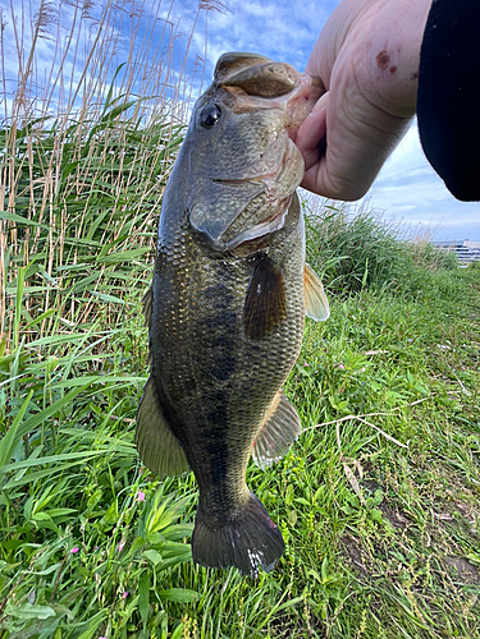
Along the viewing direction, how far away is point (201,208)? 329 mm
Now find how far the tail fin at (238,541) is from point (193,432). 99 mm
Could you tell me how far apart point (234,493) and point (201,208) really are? 233 mm
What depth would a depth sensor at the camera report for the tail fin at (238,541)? 355 mm
